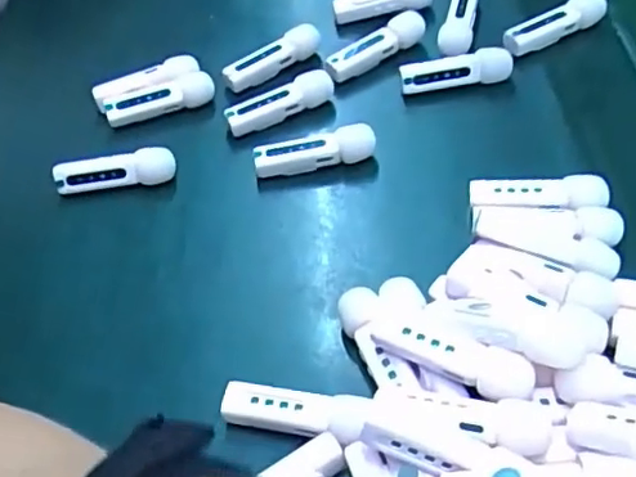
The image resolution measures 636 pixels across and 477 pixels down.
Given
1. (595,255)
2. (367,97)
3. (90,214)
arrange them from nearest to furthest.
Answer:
(595,255) < (90,214) < (367,97)

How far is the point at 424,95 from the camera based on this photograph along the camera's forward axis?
0.425 m

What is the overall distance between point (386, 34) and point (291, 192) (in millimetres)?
118

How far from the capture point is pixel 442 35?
0.442 m

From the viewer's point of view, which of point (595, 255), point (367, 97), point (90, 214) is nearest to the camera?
point (595, 255)

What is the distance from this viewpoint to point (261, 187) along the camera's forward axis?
0.396 metres

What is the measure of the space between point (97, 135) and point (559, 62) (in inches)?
11.04

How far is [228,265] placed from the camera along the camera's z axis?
1.191 feet

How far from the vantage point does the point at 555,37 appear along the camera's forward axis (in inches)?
17.30

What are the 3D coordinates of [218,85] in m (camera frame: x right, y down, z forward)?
(-0.060, -0.093, 0.440)

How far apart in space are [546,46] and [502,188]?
132 mm

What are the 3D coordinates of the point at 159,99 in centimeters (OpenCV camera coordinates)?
(-9.3, -8.1, 42.4)

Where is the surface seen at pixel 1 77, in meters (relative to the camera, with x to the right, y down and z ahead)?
(-0.269, -0.137, 0.613)

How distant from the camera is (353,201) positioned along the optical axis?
1.275 feet

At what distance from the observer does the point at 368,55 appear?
43.7cm

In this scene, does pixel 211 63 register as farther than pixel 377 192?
Yes

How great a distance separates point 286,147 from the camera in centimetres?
39.2

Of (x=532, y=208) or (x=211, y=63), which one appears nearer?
(x=532, y=208)

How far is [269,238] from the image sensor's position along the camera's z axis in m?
0.368

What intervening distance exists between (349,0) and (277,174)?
0.470 ft

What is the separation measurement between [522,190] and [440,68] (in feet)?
0.331

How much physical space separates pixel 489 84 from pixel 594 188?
0.349 ft

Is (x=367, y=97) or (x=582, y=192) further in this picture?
(x=367, y=97)
